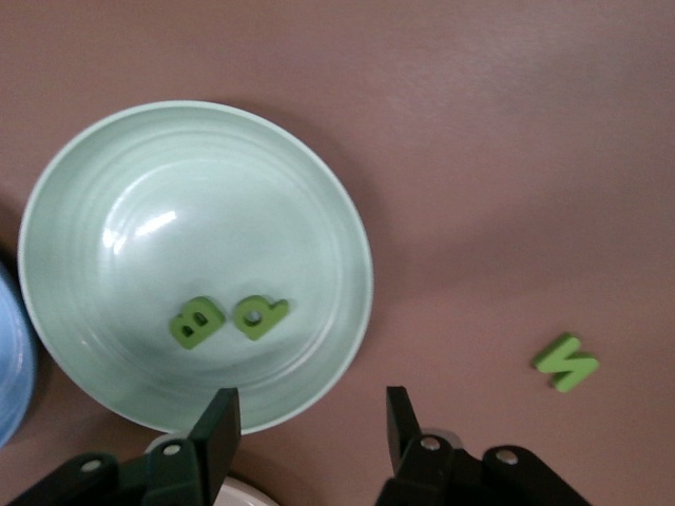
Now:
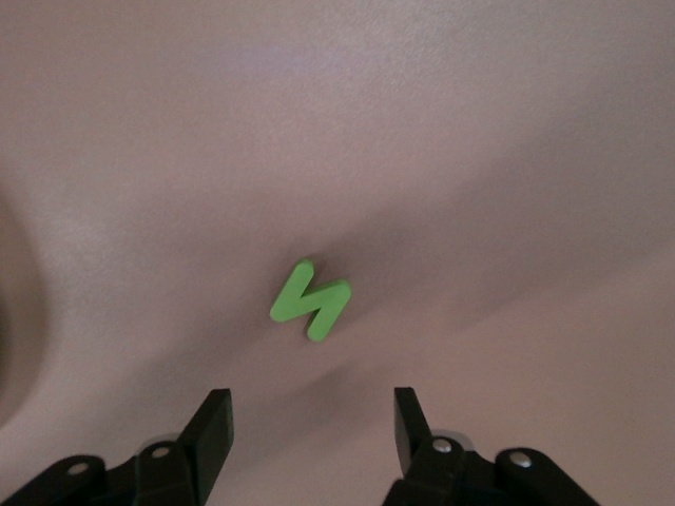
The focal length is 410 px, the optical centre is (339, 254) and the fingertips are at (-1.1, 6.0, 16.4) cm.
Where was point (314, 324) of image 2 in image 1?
[563, 380]
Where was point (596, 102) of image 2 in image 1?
out of view
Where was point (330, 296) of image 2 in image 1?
[583, 365]
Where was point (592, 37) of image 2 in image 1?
out of view
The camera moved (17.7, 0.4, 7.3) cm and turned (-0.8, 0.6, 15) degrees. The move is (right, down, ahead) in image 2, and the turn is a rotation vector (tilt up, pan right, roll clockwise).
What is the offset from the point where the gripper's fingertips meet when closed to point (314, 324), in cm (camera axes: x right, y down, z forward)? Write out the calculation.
In image 1: (563, 380)
Lens distortion: small
Corrected for the turn = (563, 380) rotated by (0.8, -0.6, -15) degrees = (581, 312)
Disparity in x = 581 - 314 = 267 px
Pixels from centre = 581 - 339 = 242 px
Depth = (focal length × move right - pixels from centre × move ahead) / disparity = (410 × 17.7 - 242 × 7.3) / 267 = (7257 - 1766.6) / 267 = 5490.4 / 267 = 20.6 cm
Right of the camera = (x - centre x) × depth / focal length = (314 - 339) × 20.6 / 410 = -1.3 cm
Down from the camera = (y - centre y) × depth / focal length = (324 - 254) × 20.6 / 410 = 3.5 cm
From the fingertips = (right, down, depth) - fingertips = (-1.3, 3.5, 20.6) - (-1.1, 6.0, 16.4) = (-0.2, -2.5, 4.2) cm
If I closed now, would that point be between the fingertips? no
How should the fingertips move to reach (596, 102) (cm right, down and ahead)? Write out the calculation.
In image 1: out of view, so can't triangulate
Depth by eye ≈ 19.0 cm
Right of the camera ≈ 12.1 cm
Down from the camera ≈ -7.1 cm
From the fingertips = (right, down, depth) - fingertips = (12.1, -7.1, 19.0) - (-1.1, 6.0, 16.4) = (13.2, -13.1, 2.6) cm
If I closed now, would that point be between the fingertips? no
